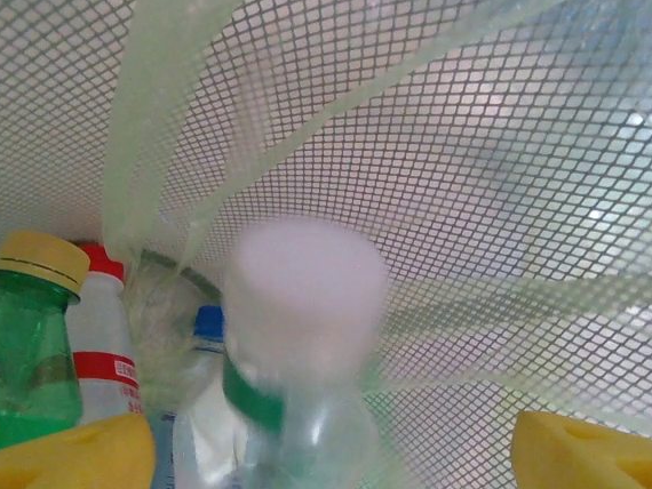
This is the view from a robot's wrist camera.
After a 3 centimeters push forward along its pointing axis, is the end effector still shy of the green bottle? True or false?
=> true
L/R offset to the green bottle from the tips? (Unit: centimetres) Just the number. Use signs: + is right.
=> -10.0
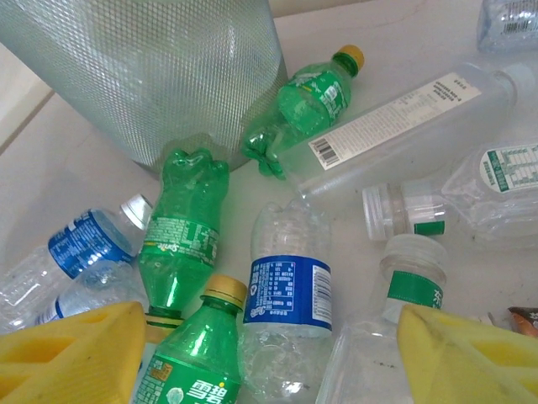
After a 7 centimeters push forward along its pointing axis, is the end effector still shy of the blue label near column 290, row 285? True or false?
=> true
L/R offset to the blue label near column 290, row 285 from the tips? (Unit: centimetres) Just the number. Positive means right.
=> 1.2
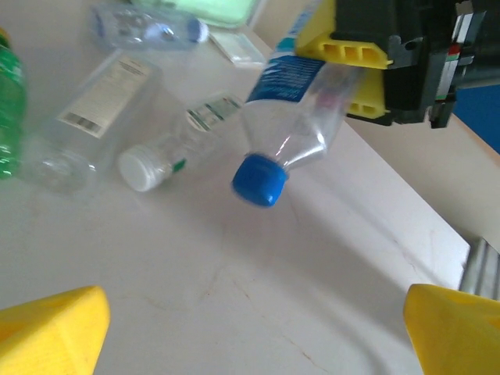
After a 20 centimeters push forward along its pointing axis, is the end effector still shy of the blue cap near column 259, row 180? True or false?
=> false
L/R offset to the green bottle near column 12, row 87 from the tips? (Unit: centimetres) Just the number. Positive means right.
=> -19.0
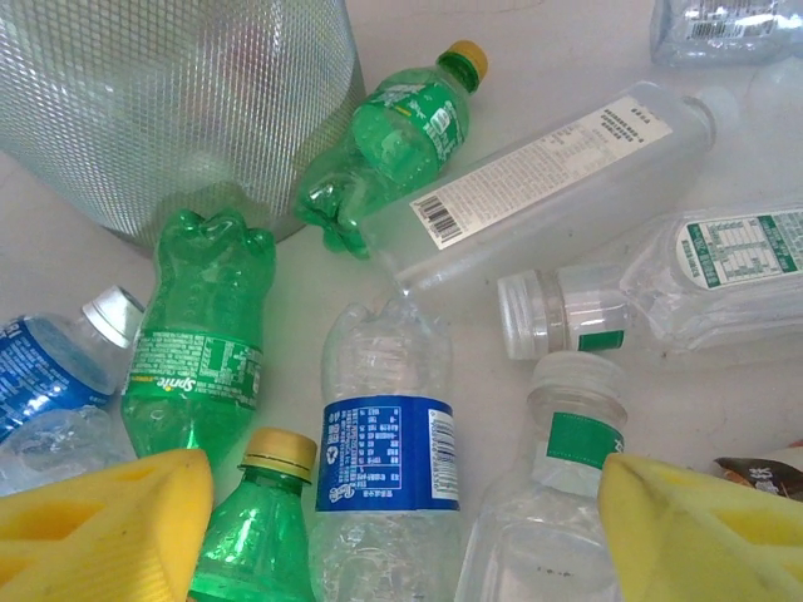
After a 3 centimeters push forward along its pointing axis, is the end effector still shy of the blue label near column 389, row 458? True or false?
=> true
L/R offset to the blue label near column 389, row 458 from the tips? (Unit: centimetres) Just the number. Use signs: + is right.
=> -0.5
